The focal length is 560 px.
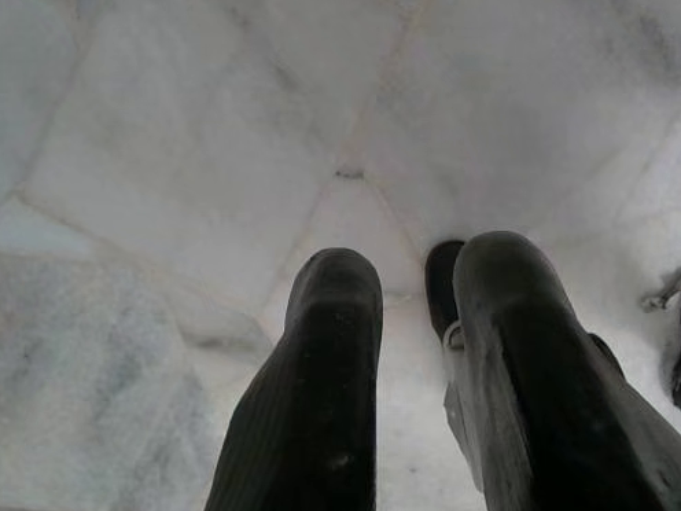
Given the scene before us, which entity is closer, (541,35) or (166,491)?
(541,35)

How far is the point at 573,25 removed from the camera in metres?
0.59

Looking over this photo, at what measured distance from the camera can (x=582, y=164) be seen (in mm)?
605

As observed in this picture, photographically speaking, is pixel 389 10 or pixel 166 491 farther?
pixel 166 491

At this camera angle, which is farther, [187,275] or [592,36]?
[187,275]

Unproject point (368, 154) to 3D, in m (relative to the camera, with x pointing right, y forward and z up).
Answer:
(0.033, 0.632, 0.115)

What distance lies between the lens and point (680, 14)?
0.58m

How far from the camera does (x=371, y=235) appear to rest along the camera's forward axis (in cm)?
64.2

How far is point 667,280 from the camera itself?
0.61 meters

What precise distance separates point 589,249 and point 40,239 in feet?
2.12

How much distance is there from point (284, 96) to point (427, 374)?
36.1cm

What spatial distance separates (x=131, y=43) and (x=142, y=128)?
0.318ft

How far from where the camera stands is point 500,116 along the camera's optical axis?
0.61 metres

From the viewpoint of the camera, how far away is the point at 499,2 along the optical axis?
59.7 centimetres

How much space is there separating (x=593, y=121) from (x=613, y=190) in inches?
3.15

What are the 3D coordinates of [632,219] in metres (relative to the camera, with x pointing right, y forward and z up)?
(0.330, 0.605, 0.041)

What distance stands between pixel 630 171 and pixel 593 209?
2.33 inches

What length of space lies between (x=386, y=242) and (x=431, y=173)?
94 millimetres

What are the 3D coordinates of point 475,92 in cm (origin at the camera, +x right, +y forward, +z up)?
(15.2, 61.0, 18.2)

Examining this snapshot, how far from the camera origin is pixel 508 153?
61.3cm

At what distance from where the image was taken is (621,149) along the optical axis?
59.9 cm
